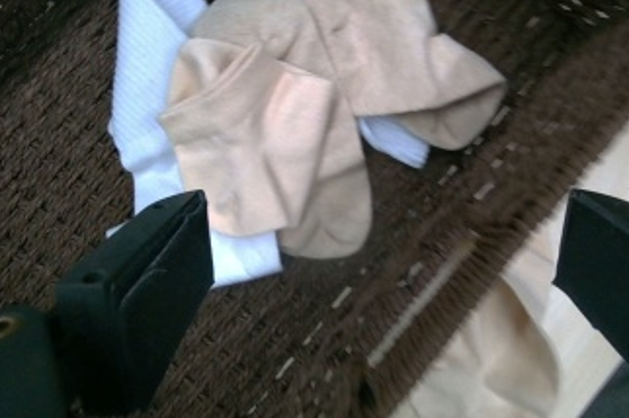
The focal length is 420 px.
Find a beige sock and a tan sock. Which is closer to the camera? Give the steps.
Beige sock: pixel (411, 75), depth ≈ 22.6 cm
Tan sock: pixel (245, 120), depth ≈ 20.4 cm
Compare the depths: 20.4 < 22.6
Answer: tan sock
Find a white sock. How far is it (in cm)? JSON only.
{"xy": [161, 0], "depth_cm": 22.9}
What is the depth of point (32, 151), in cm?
24.1
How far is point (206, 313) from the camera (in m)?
0.247
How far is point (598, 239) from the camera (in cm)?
8.1
